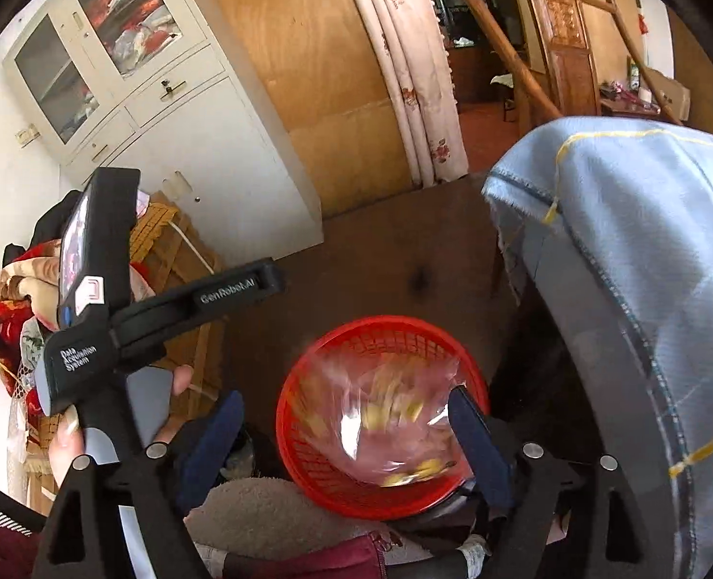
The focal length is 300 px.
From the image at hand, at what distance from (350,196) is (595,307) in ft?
5.15

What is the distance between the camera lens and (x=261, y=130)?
0.90 meters

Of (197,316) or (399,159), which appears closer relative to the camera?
(197,316)

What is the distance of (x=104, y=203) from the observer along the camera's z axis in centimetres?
9.6

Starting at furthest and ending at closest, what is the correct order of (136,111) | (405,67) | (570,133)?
(405,67) > (136,111) > (570,133)

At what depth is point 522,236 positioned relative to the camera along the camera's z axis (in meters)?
0.20

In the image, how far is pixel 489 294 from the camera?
93.6 cm

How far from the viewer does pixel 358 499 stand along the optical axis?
0.748 ft

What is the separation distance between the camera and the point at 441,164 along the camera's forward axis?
1.46 m

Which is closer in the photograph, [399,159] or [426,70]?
[426,70]

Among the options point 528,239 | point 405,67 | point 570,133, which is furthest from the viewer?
point 405,67

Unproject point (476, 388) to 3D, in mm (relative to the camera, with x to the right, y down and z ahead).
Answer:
(109, 88, 242)

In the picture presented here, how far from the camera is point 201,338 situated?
0.96 metres

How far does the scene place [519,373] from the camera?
349 mm

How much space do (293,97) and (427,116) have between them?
65.0 centimetres

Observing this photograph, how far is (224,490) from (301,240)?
1.18m

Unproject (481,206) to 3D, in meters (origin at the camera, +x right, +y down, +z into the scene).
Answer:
(0.578, -0.391, 1.244)

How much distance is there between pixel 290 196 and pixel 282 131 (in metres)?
0.35

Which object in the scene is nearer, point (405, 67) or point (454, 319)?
point (454, 319)

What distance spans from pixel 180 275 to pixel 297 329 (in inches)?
19.17

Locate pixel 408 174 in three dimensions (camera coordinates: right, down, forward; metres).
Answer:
(0.289, -0.644, 1.543)

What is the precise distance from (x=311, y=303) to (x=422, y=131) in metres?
1.02

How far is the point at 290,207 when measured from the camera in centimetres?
118.6
